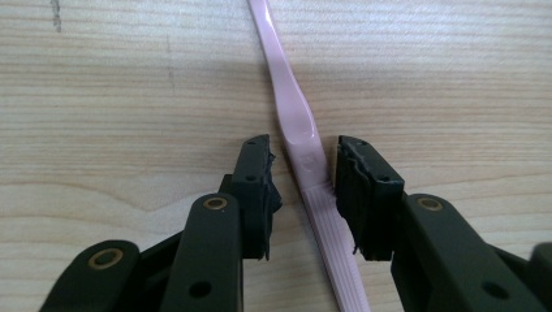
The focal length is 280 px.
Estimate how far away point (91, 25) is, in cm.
9.2
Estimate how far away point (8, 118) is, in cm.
9.8
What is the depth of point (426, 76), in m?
0.10
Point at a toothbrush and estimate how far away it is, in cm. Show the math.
Pixel: (301, 138)
Endpoints: (291, 160), (324, 151)
Apparent span = √((324 - 291)² + (160 - 151)²) = 34 px
True span ≈ 1.3 cm
Distance from the camera = focal length · true span / apparent span = 280 · 1.3 / 34 = 10.7 cm
